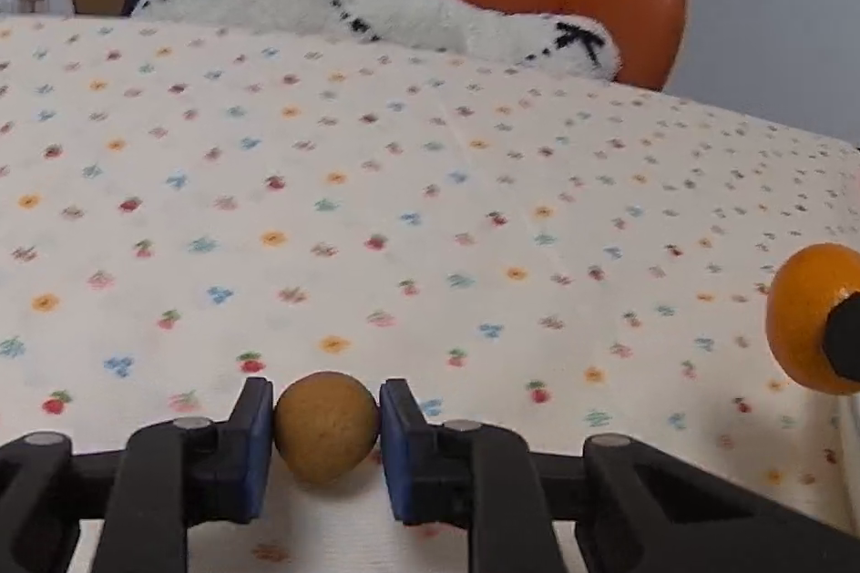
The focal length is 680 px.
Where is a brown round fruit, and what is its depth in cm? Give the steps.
Position in the image: (324, 429)
Endpoints: (297, 381), (354, 467)
Size in the image = √((354 - 297)² + (467 - 381)²) = 103 px
True size ≈ 2.3 cm
Depth = focal length · true size / size in the image = 680 · 2.3 / 103 = 15.2 cm
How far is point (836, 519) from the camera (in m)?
0.174
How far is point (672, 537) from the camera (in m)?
0.065
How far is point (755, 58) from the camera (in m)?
1.124
